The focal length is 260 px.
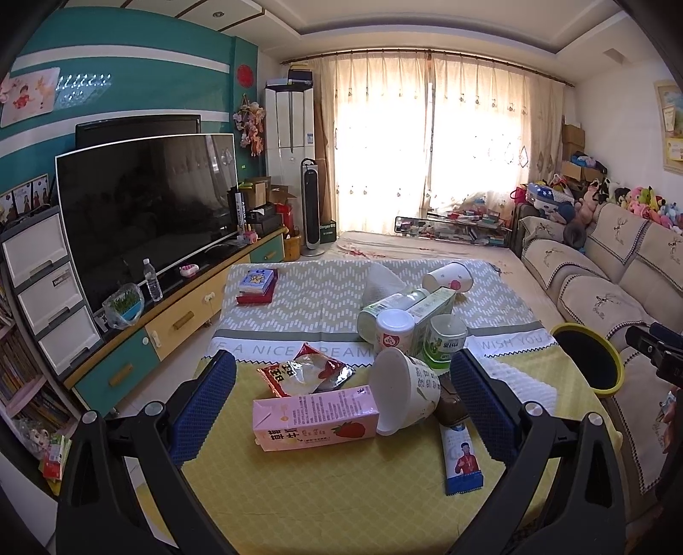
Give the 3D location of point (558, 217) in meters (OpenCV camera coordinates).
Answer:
(1.993, -0.577, 1.713)

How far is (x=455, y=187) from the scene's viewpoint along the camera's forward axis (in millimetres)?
2573

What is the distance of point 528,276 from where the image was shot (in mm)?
1715

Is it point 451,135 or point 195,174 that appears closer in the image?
point 195,174

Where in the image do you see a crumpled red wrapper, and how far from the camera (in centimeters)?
(305, 372), 32.0 centimeters

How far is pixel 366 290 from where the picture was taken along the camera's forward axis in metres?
0.460

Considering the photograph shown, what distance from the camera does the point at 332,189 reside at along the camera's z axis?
2876 millimetres

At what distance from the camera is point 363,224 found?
9.940 ft

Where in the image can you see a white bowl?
(406, 391)

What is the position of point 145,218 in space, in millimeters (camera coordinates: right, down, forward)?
(-1153, -373, 1221)

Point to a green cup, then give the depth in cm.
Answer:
(446, 342), 29.3 cm

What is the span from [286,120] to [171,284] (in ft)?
6.354

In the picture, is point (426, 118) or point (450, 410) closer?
point (450, 410)

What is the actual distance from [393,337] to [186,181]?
1.775 m

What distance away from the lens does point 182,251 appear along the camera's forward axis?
5.087ft

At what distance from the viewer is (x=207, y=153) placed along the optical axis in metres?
1.590

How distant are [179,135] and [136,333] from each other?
4.092 feet

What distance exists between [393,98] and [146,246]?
2707 millimetres

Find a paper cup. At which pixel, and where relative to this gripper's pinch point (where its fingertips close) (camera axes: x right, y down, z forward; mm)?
(448, 277), offset (207, -43, 336)

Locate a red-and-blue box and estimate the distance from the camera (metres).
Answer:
(256, 285), 0.495 metres

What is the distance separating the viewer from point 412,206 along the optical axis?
2.806m

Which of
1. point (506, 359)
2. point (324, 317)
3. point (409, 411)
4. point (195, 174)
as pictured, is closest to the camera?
point (409, 411)

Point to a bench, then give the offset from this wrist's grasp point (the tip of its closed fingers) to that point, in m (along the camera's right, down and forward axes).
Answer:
(325, 504), offset (-0.013, 0.169, 0.045)
